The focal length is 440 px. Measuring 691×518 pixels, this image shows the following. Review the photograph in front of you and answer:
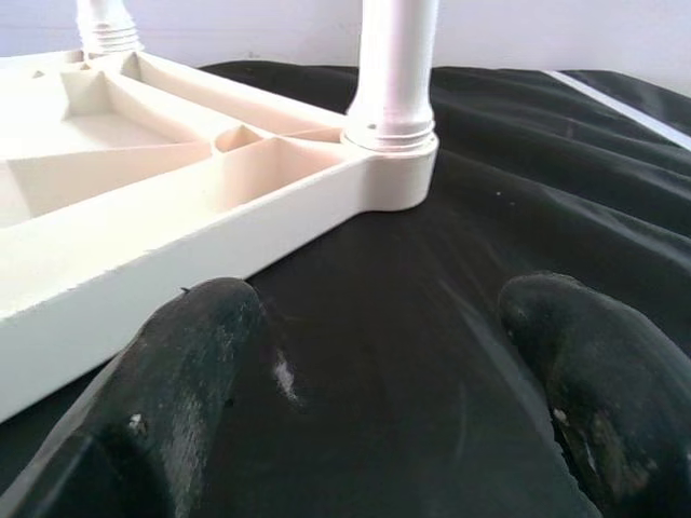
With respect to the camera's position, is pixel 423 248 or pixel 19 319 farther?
pixel 423 248

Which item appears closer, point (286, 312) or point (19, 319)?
point (19, 319)

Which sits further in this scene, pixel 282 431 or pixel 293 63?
pixel 293 63

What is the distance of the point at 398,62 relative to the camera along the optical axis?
0.192 m

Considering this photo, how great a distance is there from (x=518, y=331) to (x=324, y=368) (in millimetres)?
71

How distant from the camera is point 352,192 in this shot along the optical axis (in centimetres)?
20.7

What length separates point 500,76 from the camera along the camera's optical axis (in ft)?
1.500

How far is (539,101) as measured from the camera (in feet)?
1.265

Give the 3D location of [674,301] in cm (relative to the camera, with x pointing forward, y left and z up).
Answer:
(16.3, -12.3, -1.9)

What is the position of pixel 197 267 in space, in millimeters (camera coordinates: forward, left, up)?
(151, 51, -6)

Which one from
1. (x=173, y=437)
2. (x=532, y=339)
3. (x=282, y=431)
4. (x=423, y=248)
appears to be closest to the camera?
(x=173, y=437)

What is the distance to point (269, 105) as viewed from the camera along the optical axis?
0.874 feet

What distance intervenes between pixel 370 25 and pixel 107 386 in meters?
0.179

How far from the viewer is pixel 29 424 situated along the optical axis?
0.396 feet

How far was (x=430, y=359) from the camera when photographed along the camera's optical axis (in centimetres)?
14.4

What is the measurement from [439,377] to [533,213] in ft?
0.360

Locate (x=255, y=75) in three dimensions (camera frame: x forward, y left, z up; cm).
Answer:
(40.9, 8.4, 16.4)

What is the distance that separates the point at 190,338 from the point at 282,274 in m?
0.109

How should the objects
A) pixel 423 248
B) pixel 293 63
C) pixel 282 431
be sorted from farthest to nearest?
1. pixel 293 63
2. pixel 423 248
3. pixel 282 431

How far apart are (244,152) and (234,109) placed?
9.3cm

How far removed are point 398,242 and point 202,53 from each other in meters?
0.362

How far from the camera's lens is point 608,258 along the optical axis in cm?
18.2

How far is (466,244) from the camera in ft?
0.638
